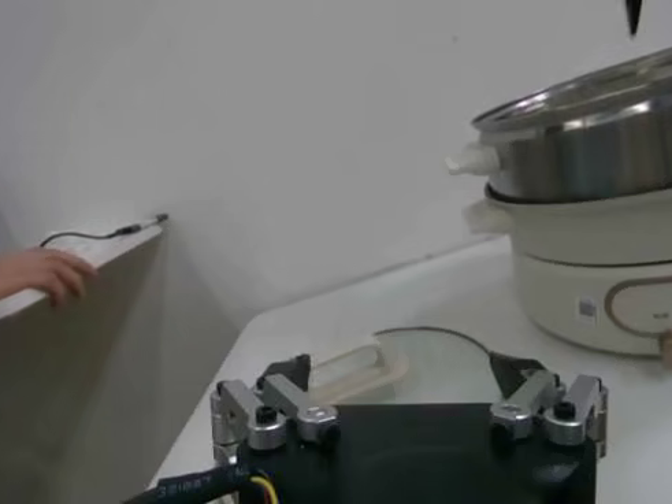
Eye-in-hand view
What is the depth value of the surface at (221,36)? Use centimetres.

71.7 centimeters

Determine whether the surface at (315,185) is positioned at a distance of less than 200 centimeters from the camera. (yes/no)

yes

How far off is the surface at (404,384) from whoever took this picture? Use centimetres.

44.7 centimeters

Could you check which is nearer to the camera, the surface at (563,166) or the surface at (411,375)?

the surface at (563,166)

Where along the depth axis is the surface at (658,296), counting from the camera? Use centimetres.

31.2 centimeters

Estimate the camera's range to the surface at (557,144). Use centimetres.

32.3 centimeters

